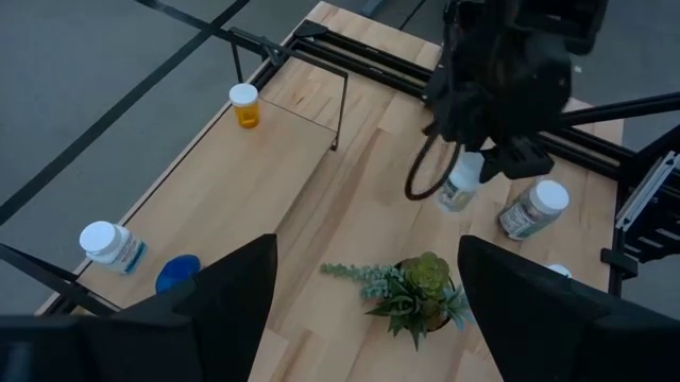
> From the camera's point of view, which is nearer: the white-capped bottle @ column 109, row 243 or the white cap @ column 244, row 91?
The white-capped bottle.
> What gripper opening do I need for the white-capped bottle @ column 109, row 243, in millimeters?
Approximately 48 mm.
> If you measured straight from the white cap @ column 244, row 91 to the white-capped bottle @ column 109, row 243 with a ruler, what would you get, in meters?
The distance is about 0.296 m.
